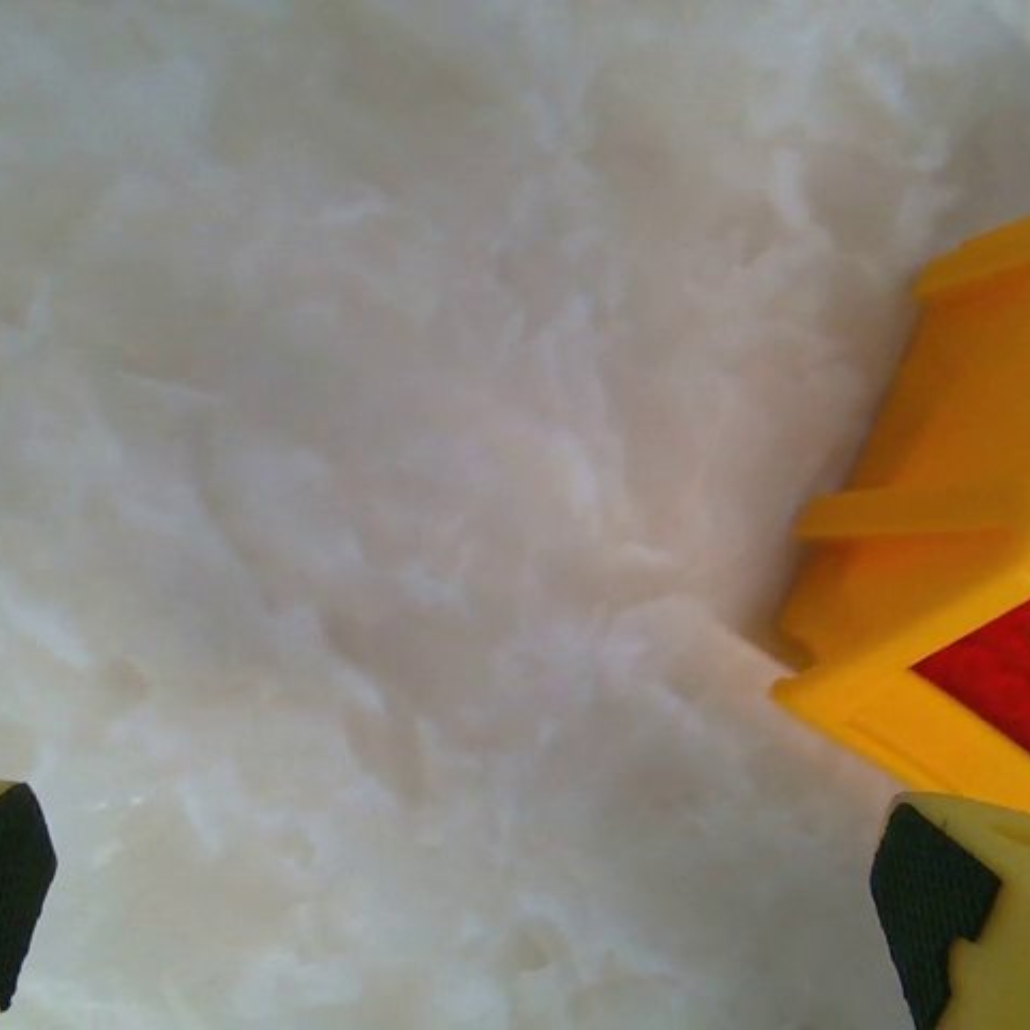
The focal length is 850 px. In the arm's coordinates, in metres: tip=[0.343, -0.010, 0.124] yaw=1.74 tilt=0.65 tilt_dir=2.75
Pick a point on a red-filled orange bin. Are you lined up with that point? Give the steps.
Red-filled orange bin: pixel (1003, 494)
Spot straight below the gripper: (277, 705)
Offset right in the image ≈ 0.147 m
Offset up in the image ≈ 0.049 m
Image right, in the arm's axes = (cos(yaw), sin(yaw)) = (cos(1.74), sin(1.74)) = (-0.168, 0.986)
Image up, in the arm's axes = (-sin(yaw), cos(yaw)) = (-0.986, -0.168)
Move = offset right * image right + offset up * image up = 0.147 * (-0.168, 0.986) + 0.049 * (-0.986, -0.168) = (-0.073, 0.137) m
Goal = tip + move = (0.343, -0.010) + (-0.073, 0.137) = (0.270, 0.127) m
Length of the move = sqrt((-0.073)^2 + 0.137^2) = 0.155 m
Lined up (within 0.02 m)? 0.155 >= 0.02, so no
